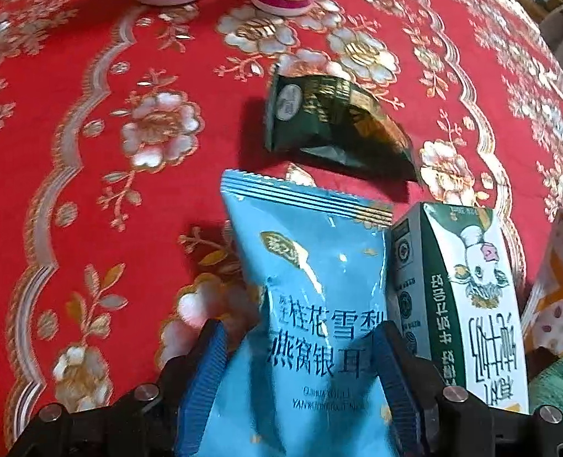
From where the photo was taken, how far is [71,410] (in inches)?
4.18

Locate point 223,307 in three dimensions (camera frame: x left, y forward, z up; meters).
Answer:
(0.024, 0.136, -0.032)

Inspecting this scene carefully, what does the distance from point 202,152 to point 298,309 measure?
9.2cm

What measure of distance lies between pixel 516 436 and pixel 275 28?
253mm

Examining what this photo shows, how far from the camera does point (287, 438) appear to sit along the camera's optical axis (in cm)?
9.8

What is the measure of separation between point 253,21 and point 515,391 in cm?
26.7

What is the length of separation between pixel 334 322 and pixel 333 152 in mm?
87

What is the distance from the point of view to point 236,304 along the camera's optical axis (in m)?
0.14

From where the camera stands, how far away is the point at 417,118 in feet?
0.66

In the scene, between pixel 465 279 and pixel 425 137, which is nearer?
pixel 465 279

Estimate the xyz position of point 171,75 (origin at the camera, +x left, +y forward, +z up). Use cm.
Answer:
(6.4, 17.7, 8.9)

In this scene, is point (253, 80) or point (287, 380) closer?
point (287, 380)

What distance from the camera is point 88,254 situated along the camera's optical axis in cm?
13.2

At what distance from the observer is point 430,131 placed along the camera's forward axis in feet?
0.66

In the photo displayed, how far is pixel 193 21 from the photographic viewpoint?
20.0 centimetres

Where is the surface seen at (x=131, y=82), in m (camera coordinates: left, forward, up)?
(0.087, 0.171, 0.085)

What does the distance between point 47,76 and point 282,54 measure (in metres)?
0.15

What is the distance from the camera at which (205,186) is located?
0.508 ft

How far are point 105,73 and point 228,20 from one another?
93 mm

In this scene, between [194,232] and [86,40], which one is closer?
[194,232]

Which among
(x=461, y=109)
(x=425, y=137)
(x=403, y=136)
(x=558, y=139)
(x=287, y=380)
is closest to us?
(x=287, y=380)

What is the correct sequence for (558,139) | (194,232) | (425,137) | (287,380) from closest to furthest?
(287,380) → (194,232) → (425,137) → (558,139)

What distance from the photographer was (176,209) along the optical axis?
14.8 cm
